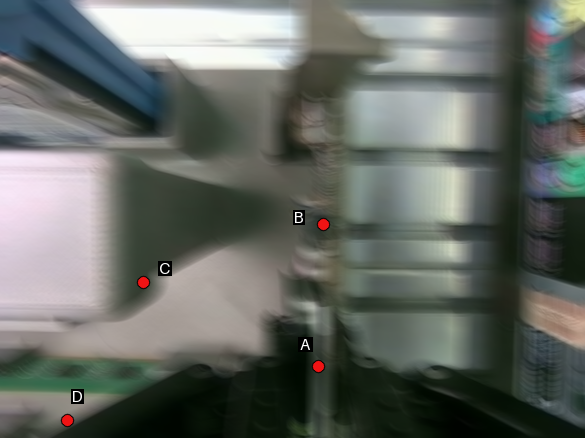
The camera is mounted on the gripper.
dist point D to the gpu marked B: 0.19 metres
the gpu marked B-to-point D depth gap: 0.07 metres
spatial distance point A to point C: 0.07 metres
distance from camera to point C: 0.07 metres
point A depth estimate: 0.12 metres
